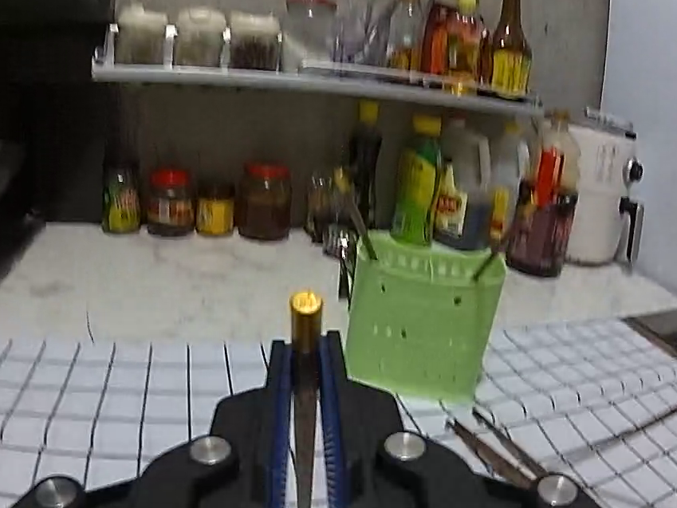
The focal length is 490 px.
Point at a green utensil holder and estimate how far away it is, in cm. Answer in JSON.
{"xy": [419, 333], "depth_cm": 44.3}
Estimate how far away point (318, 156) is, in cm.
92.1
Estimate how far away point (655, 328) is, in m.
0.70
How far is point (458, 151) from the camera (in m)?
0.90
